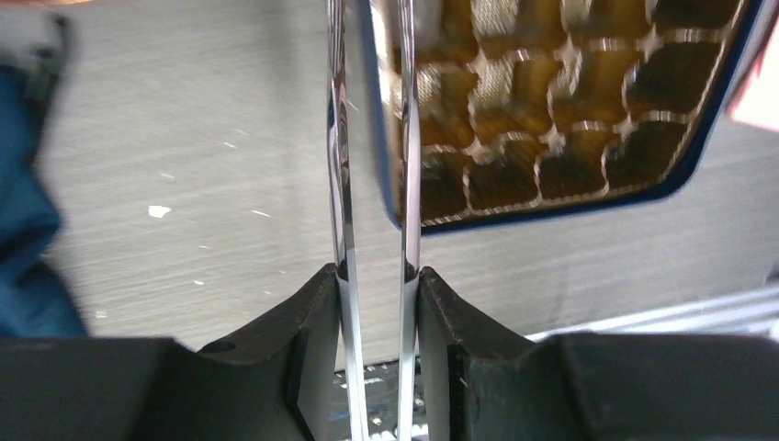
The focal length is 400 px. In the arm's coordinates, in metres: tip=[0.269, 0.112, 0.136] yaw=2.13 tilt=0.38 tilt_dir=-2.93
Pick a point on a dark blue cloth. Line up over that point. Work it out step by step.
Dark blue cloth: pixel (39, 312)
Where the gripper would land: (353, 157)
Gap right in the picture: about -0.210 m
Gap up in the picture: about -0.085 m
Picture right, in the arm's axes = (cos(yaw), sin(yaw)) = (cos(2.13), sin(2.13)) = (-0.531, 0.848)
Picture up, in the arm's axes = (-sin(yaw), cos(yaw)) = (-0.848, -0.531)
Move = gap right * picture right + gap up * picture up = -0.210 * (-0.531, 0.848) + (-0.085) * (-0.848, -0.531) = (0.184, -0.133) m
Goal = tip + move = (0.269, 0.112) + (0.184, -0.133) = (0.453, -0.021) m
Distance to move = sqrt(0.184^2 + (-0.133)^2) = 0.227 m
Lined up to begin with (within 0.02 m)? 0.227 >= 0.02, so no
